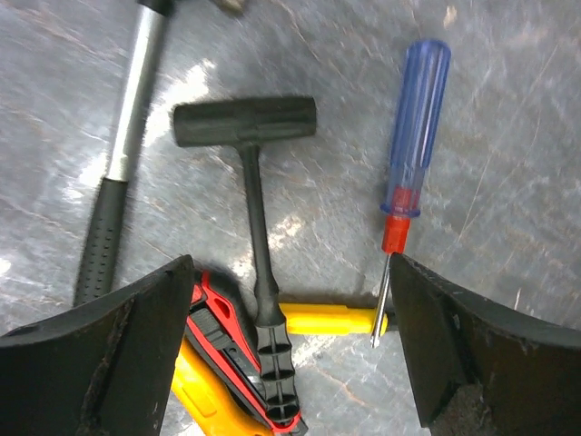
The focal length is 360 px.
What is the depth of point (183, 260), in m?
0.14
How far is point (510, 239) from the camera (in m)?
0.25
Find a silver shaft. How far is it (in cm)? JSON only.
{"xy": [133, 104], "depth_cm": 17.7}
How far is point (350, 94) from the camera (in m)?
0.20
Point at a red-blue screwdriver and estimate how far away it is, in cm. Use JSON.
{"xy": [428, 56], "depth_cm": 18.4}
